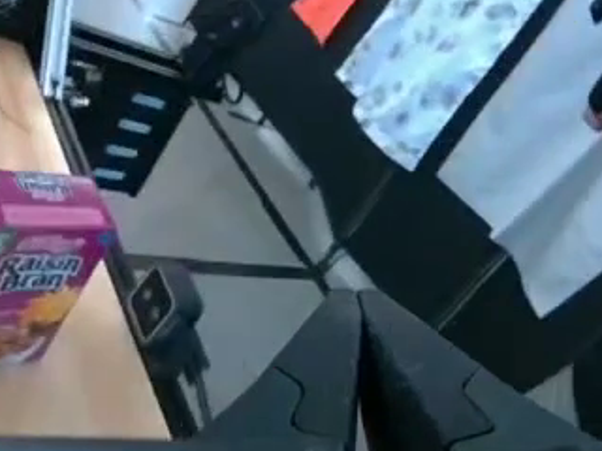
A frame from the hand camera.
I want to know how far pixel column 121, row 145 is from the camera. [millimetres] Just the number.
846
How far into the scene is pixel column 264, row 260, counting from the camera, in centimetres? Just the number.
229.5
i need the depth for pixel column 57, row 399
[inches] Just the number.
15.0
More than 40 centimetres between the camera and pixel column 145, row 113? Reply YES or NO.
YES
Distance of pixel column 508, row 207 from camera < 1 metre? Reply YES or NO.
NO
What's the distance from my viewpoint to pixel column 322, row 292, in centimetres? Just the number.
236.7
